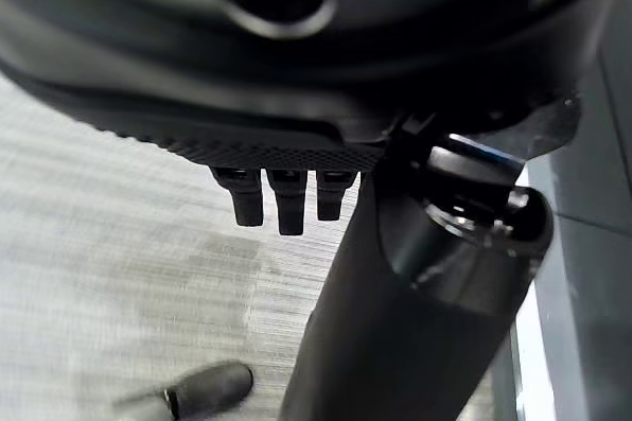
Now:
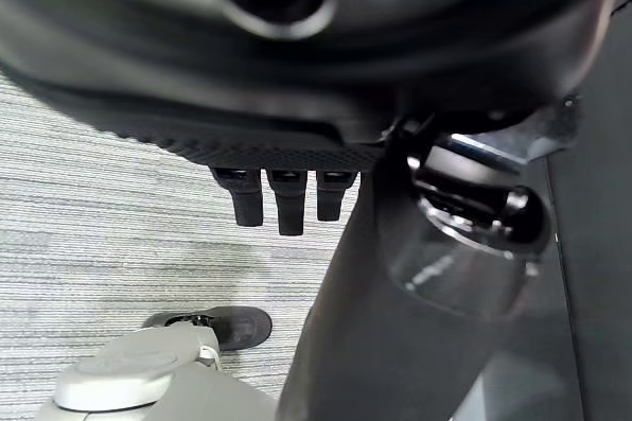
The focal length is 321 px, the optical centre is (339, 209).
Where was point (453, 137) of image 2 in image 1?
moved
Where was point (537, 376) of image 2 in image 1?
out of view
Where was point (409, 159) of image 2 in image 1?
moved
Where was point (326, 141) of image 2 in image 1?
on the gripper
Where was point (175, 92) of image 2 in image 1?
on the gripper
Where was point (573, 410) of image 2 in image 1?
out of view
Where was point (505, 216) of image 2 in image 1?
on the gripper
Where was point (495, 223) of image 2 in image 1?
on the gripper
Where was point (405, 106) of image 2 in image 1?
on the gripper
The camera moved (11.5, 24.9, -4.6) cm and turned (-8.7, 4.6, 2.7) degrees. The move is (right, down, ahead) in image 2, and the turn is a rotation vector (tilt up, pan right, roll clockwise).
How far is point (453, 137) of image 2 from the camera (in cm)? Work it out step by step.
Same point in image 1: it moved, so can't triangulate
Depth ≈ 6.3 cm
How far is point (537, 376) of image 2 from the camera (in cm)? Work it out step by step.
Same point in image 1: out of view, so can't triangulate
Depth ≈ 68.9 cm
